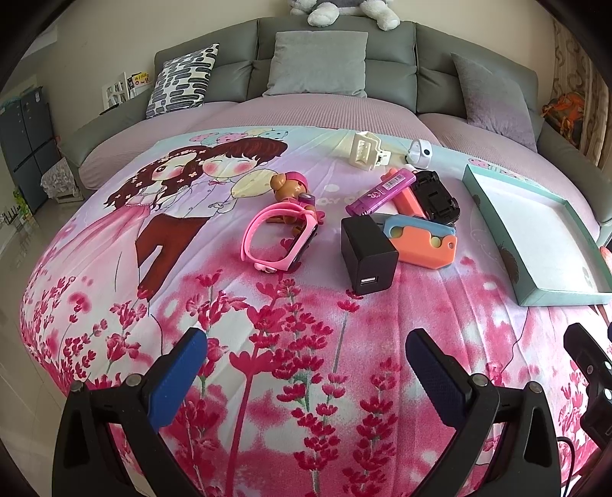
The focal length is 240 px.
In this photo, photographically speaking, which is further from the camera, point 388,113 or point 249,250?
point 388,113

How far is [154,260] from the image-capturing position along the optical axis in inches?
8.01

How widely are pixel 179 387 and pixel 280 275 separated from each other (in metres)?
0.126

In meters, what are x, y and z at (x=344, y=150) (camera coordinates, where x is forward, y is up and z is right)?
(0.347, 0.184, 0.064)

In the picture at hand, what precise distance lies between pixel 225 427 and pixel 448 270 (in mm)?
215

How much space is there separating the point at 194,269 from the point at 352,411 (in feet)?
0.555

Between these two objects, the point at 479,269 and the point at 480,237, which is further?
the point at 480,237

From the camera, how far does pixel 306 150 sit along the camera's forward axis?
0.348 metres

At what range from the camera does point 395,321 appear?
15.7 centimetres

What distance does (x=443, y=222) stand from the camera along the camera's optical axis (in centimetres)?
19.2

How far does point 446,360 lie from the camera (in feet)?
0.248

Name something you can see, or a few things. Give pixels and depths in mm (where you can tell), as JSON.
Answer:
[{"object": "purple lighter", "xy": [381, 191], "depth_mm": 202}, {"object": "black USB charger", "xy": [368, 255], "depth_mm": 153}, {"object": "white clip", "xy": [365, 155], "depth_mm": 301}, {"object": "empty teal tray", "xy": [560, 296]}, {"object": "black toy car", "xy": [436, 197], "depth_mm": 201}, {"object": "pink watch band", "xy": [281, 237]}]

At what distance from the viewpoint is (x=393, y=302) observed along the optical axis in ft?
0.556

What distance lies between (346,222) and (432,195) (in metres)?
0.105

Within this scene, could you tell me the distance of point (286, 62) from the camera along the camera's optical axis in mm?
681

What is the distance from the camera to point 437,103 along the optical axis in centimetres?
72.2

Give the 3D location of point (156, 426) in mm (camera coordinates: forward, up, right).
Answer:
(52, -54, -49)

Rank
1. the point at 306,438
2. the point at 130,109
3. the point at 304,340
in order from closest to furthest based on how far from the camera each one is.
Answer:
the point at 306,438, the point at 304,340, the point at 130,109
